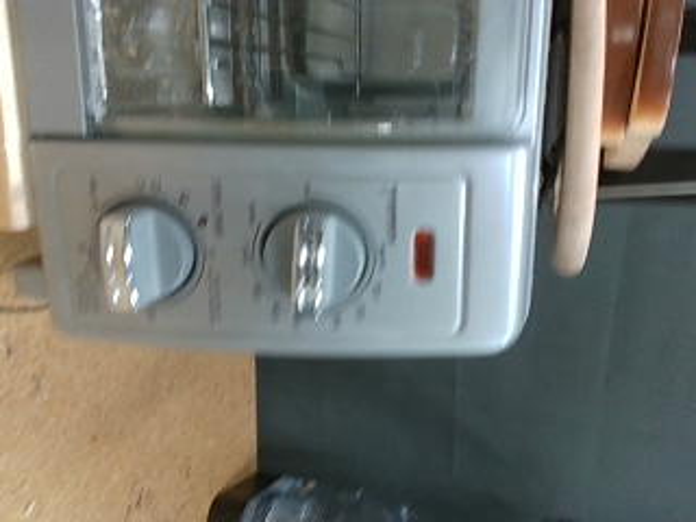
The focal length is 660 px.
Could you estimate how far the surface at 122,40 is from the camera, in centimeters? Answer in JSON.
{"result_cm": 26.3}
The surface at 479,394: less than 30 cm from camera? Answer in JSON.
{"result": false}
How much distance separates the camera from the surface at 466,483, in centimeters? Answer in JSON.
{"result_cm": 63.3}
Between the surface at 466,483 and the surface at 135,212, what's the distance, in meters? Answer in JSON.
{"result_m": 0.499}
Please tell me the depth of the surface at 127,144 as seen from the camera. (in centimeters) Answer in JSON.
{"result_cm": 23.3}
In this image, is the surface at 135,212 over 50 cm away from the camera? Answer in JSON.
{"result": false}
